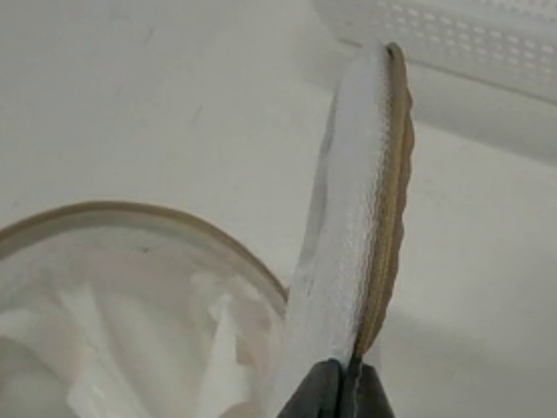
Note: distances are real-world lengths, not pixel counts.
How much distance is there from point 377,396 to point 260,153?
0.424 metres

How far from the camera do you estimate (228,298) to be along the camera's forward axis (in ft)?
1.129

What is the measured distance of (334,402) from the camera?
4.67 inches

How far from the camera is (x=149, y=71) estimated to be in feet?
1.948

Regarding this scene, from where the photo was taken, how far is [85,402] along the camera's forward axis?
0.334m

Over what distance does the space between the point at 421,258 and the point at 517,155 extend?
0.315 ft

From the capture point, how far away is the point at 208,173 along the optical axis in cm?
53.8

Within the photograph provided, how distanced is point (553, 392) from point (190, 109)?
1.018 feet

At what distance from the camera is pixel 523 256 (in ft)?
1.530

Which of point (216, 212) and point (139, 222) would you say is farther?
point (216, 212)

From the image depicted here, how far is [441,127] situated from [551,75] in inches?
3.16

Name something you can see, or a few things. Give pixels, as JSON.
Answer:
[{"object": "disc lid", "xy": [360, 197]}]

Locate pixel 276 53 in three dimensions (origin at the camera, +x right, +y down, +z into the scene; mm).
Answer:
(0, -110, 581)

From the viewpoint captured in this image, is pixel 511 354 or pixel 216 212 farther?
pixel 216 212

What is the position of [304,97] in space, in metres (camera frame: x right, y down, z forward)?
(0.019, -0.076, 0.556)

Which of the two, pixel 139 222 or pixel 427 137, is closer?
pixel 139 222

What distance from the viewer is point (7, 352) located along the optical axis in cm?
34.5

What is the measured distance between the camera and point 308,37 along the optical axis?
0.583 meters
